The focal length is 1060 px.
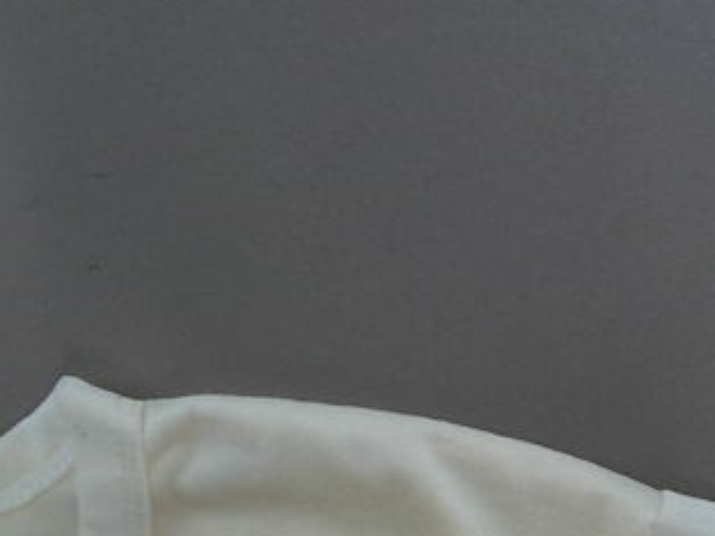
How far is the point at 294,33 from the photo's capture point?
9.65 inches

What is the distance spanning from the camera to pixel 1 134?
0.264m

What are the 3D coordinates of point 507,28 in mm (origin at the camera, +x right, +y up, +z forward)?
(33, 53, 232)

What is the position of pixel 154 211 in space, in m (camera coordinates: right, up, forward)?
(-0.047, 0.013, 0.253)

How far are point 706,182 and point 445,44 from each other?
0.065 metres

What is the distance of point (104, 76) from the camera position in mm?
257

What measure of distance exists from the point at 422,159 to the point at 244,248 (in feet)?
0.151

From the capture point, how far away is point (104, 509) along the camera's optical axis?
0.252 m

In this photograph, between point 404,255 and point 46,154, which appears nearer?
point 404,255

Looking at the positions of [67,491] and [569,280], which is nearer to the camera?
[569,280]

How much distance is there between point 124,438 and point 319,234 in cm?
6.5

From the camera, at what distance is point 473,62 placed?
234 mm

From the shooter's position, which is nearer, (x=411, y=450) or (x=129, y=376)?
(x=411, y=450)

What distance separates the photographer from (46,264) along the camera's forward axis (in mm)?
260

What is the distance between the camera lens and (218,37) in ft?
0.821

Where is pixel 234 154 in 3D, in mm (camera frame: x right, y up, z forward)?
(-28, 26, 248)

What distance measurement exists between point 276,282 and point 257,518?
5.3cm

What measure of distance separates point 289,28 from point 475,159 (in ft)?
0.174

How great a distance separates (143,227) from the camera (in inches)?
9.98

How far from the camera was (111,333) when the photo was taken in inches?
10.04
